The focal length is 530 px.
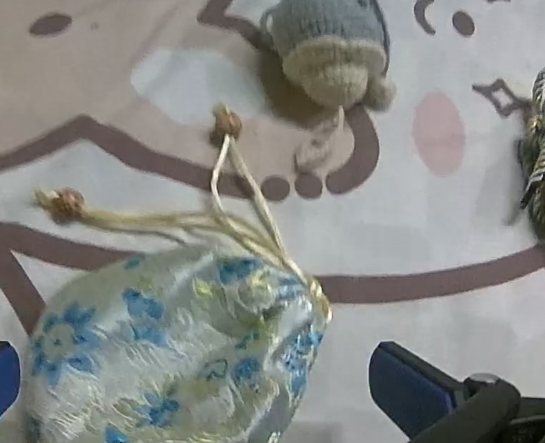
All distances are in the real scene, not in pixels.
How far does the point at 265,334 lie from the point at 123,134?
0.12m

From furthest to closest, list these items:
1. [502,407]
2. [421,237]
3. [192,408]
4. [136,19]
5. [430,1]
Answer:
[430,1] → [136,19] → [421,237] → [192,408] → [502,407]

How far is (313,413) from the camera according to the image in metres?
0.18

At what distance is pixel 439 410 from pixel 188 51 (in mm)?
206

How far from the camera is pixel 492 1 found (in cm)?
31.2

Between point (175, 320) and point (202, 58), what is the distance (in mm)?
141

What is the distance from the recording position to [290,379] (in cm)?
15.0

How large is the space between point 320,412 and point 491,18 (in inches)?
10.28

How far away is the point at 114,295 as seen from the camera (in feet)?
0.54

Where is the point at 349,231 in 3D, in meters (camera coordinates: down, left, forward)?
(0.004, -0.032, 0.217)

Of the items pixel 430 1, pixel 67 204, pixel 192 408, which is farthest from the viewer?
pixel 430 1

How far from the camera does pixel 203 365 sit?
0.15 metres

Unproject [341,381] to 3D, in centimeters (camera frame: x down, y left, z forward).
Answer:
(5.8, -2.6, 18.8)

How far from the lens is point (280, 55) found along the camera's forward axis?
0.766 feet

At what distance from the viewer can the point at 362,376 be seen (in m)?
0.19

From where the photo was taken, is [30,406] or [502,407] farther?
[30,406]

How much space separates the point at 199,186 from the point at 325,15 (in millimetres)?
90

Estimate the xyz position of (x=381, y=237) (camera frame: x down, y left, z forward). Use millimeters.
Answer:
(7, -45, 218)

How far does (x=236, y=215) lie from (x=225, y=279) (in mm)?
52

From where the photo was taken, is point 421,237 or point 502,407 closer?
point 502,407

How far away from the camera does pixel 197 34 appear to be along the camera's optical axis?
25.7 centimetres

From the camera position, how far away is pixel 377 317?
0.20 meters

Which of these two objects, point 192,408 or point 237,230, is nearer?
point 192,408
